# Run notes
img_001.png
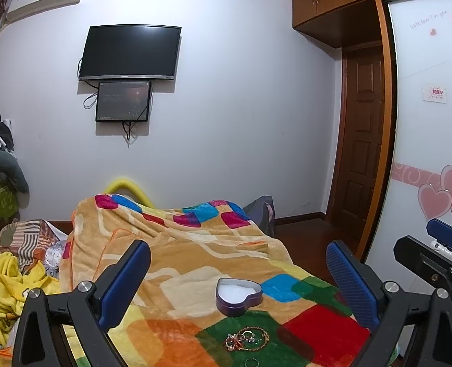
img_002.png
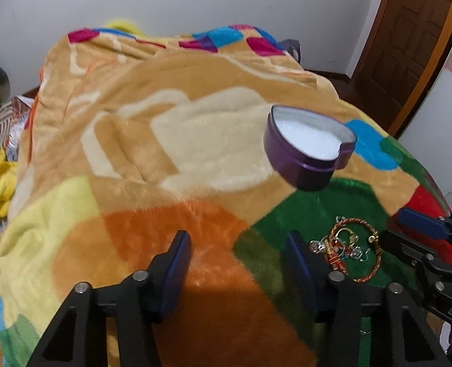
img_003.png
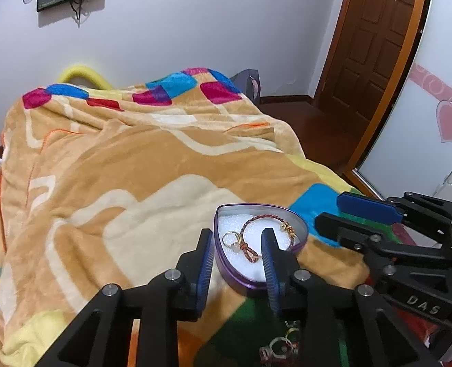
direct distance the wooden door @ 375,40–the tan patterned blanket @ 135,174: 2.0 m
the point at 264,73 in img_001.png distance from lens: 1.7 m
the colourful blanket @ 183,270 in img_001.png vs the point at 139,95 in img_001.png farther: The point at 139,95 in img_001.png
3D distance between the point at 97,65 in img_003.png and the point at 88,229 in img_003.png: 1.2 m
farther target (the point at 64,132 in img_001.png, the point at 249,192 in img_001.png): The point at 249,192 in img_001.png
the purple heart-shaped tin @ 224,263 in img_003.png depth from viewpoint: 0.2 m
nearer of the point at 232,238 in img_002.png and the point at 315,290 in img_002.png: The point at 315,290 in img_002.png
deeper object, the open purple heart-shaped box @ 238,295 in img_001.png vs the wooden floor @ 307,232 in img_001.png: The wooden floor
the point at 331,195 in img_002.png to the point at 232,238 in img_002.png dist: 0.1 m
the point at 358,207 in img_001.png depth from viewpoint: 1.8 m
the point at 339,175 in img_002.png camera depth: 0.2 m
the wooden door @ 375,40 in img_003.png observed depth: 1.1 m
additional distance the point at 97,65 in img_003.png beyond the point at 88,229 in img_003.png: 0.7 m
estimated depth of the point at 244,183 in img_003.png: 0.3 m
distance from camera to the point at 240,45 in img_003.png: 1.3 m
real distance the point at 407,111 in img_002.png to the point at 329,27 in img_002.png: 1.1 m
